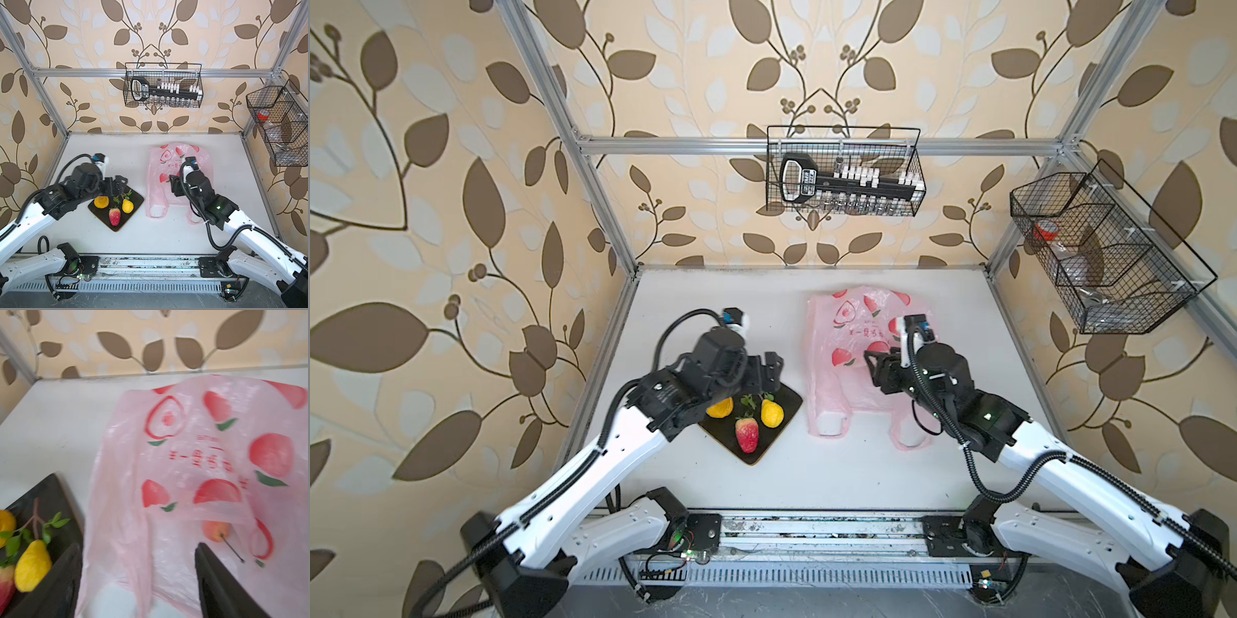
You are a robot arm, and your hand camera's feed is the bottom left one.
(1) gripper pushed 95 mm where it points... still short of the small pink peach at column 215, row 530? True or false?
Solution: true
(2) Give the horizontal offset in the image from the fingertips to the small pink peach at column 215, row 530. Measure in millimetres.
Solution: 113 mm right
